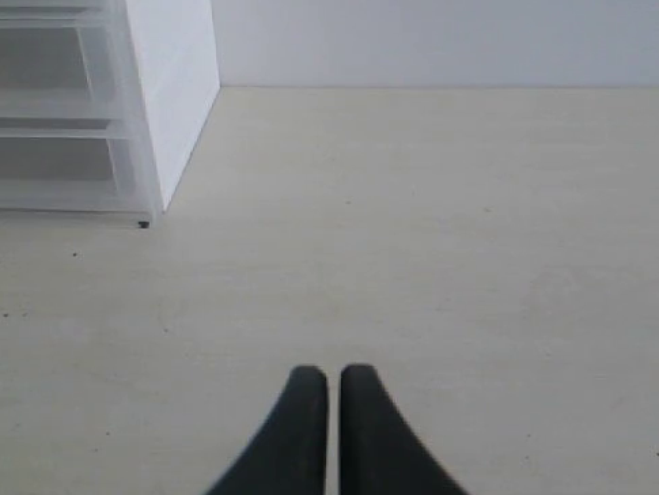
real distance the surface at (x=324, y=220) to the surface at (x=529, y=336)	6.7 inches
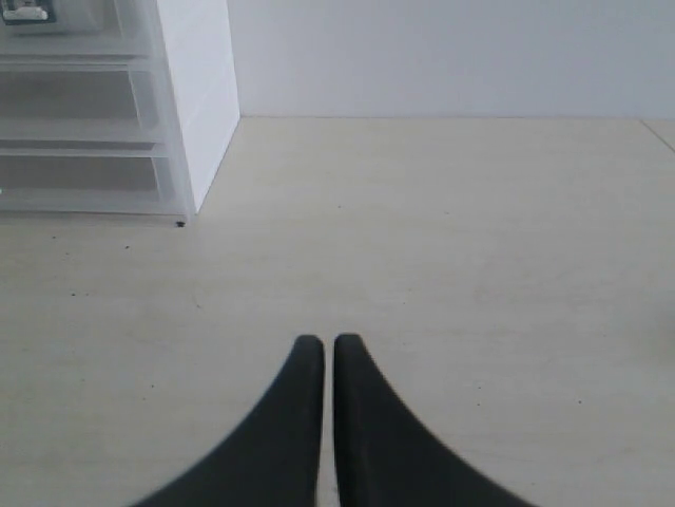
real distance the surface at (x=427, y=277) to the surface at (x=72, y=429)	10.4 inches
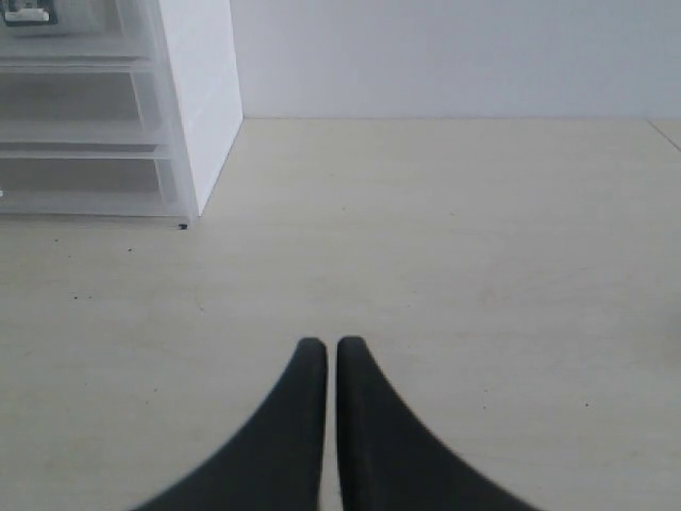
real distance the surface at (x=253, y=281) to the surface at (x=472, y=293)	6.7 inches
